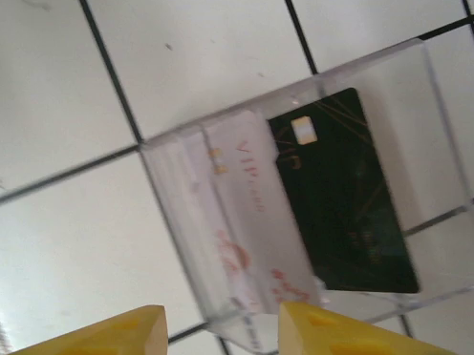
> Printed on a clear overhead transparency and flipped over, which side of the whitish card at (x=243, y=209) would the black card at (x=343, y=199) show up on, right or left?
Left
> If the arm was aimed at the whitish card at (x=243, y=209) but stopped at the black card at (x=343, y=199), on which side of its target did it miss, right or left?
Right
